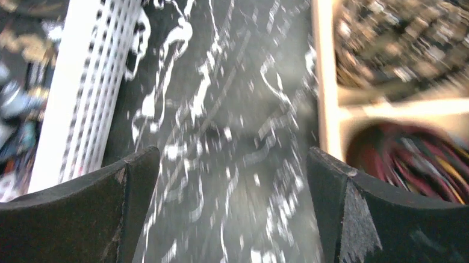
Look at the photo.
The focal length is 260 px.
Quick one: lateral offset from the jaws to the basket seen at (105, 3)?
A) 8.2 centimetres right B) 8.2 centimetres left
B

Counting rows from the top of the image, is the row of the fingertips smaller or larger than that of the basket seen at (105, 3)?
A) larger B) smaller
A

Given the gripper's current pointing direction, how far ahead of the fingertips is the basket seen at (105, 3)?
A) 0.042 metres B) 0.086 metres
B

